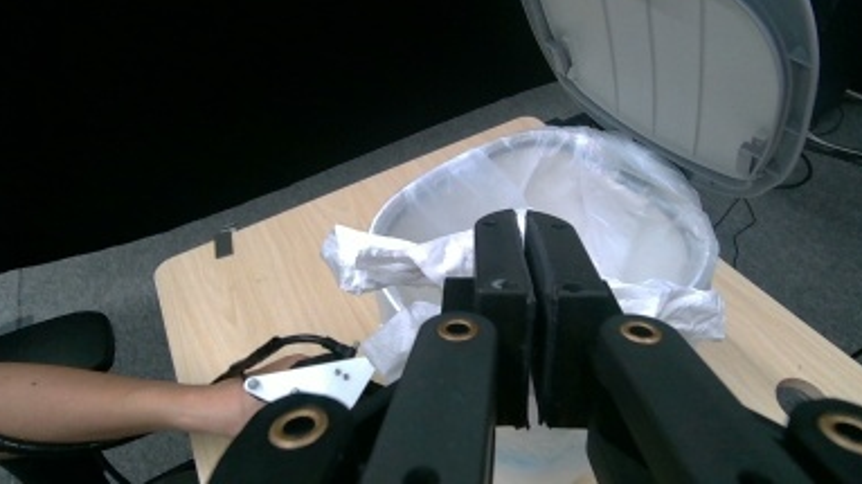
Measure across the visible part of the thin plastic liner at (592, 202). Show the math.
Physical span ≈ 19.1 cm
Opposite edges: (428, 171), (709, 225)
Span in the image = √((709 - 428)² + (225 - 171)²) = 286 px
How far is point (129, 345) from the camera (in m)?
1.29
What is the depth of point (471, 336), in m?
0.07
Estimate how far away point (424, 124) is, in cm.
164.6
